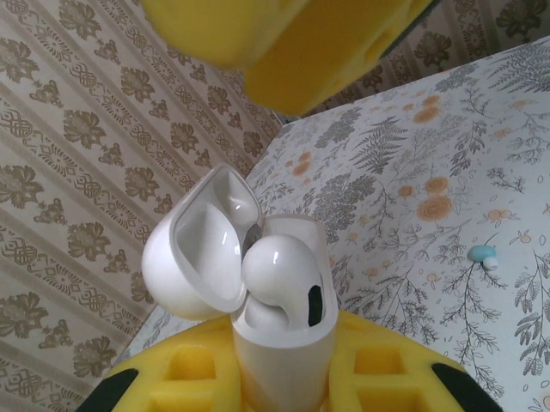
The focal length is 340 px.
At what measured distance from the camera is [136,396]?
5.4 centimetres

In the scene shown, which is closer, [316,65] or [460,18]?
[316,65]

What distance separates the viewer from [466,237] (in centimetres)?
34.3

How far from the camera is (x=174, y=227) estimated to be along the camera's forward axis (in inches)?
2.41

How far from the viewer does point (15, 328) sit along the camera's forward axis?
0.493 meters

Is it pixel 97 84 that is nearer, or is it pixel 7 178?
pixel 7 178

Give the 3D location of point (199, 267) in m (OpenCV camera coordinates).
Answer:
(-0.014, 0.011, 0.061)

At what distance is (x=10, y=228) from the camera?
49.8 centimetres

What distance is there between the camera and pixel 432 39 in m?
0.634

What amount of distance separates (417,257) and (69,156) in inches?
21.99

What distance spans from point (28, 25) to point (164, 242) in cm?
67.9

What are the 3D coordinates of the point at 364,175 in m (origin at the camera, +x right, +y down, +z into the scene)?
(0.135, -0.048, 0.520)

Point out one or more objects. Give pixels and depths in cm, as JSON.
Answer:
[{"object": "glossy white plastic charging case", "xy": [284, 360], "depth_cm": 5.8}]

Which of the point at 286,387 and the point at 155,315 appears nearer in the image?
the point at 286,387

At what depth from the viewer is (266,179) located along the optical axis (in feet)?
2.335

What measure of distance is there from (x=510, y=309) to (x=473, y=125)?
28.0 centimetres

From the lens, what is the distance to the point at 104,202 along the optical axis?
593mm
